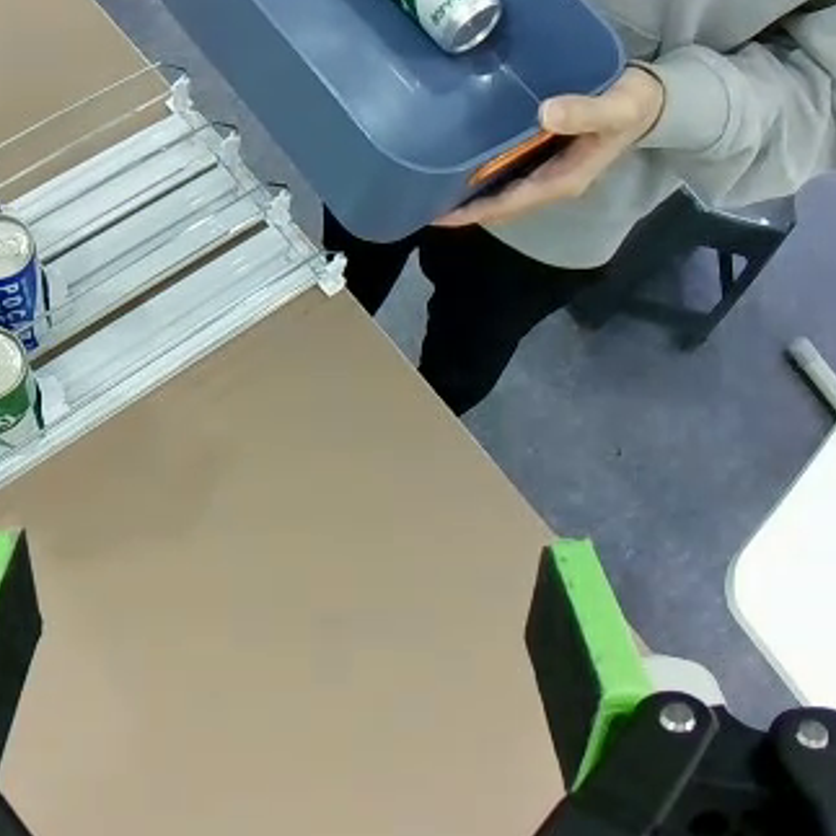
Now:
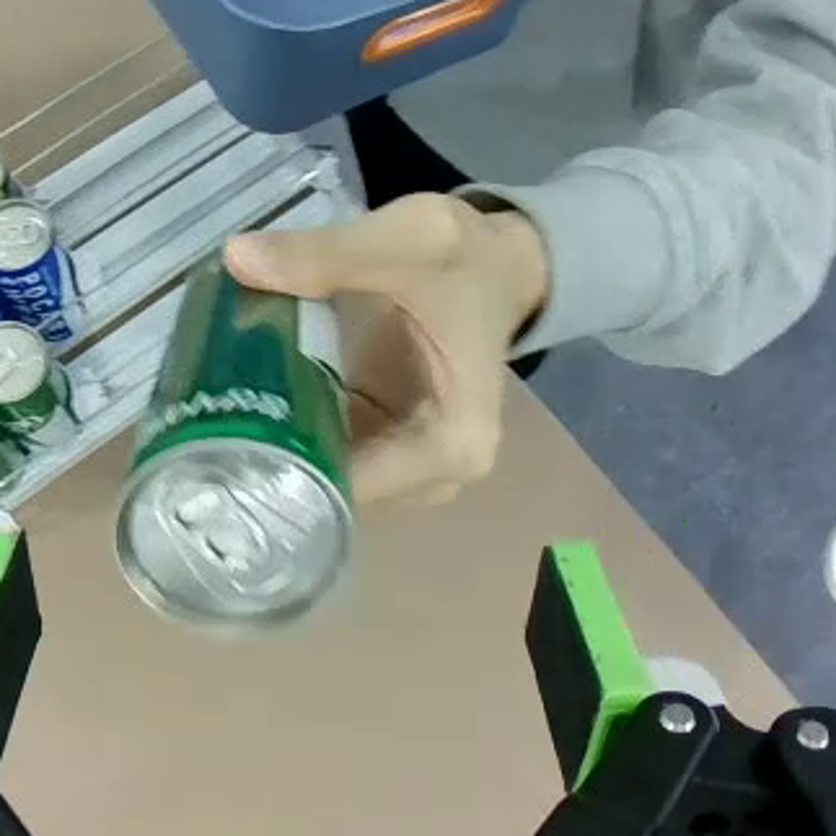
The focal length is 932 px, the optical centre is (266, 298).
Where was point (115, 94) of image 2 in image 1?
[84, 125]
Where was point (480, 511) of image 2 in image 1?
[410, 525]
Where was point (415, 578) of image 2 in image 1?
[350, 584]
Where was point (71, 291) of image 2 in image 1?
[42, 303]
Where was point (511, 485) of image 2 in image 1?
[439, 502]
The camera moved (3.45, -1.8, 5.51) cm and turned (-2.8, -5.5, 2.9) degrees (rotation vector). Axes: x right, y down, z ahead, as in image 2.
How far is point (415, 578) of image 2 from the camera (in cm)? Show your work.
In image 1: (350, 584)
Lens distortion: too large to triangulate
Estimated depth ≈ 62.5 cm
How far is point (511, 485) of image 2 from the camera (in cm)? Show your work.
In image 1: (439, 502)
Lens distortion: too large to triangulate
Estimated depth ≈ 65.2 cm
